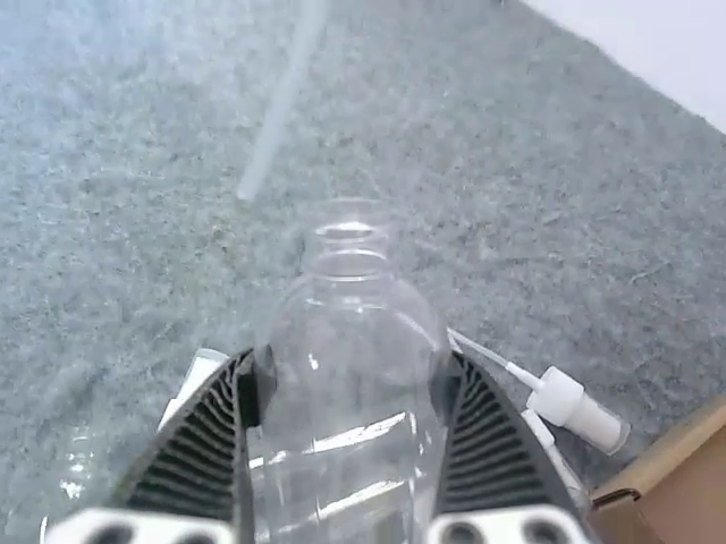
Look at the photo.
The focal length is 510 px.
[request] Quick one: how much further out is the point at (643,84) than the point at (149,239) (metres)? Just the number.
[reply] 0.118
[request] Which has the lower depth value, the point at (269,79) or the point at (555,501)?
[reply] point at (555,501)
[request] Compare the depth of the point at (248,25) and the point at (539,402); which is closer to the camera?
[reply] point at (539,402)
